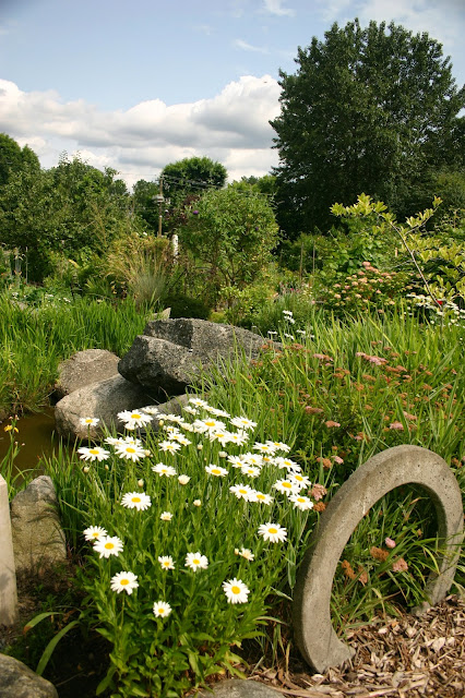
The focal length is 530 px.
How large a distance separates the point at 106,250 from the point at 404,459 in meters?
12.4

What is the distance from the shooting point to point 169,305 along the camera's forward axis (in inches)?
346

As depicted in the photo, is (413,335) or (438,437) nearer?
(438,437)

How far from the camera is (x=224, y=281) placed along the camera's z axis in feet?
36.3

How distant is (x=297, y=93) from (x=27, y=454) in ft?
105

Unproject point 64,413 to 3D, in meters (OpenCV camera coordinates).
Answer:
(-1.71, 0.66, 5.45)

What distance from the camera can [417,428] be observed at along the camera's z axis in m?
2.71

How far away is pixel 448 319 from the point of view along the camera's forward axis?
192 inches

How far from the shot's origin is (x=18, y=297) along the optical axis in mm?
8125

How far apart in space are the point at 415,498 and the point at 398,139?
96.2 feet

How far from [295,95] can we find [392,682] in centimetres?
3450

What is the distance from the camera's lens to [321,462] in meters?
2.43

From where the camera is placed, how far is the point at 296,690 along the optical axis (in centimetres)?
201

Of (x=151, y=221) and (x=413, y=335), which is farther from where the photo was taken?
(x=151, y=221)

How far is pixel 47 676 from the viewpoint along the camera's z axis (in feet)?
6.50

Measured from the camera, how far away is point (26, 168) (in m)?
15.4

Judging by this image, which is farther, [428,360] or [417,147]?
[417,147]

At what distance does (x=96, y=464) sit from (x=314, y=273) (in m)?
6.58

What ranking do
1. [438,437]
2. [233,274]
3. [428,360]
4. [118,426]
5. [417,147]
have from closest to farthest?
[438,437], [428,360], [118,426], [233,274], [417,147]

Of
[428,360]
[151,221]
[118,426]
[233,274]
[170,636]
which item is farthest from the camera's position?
[151,221]

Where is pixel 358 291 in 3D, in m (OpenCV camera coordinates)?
(1.48, -0.67, 6.25)

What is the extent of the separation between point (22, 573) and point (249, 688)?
1.20 meters

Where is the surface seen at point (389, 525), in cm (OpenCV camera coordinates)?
(76, 85, 259)
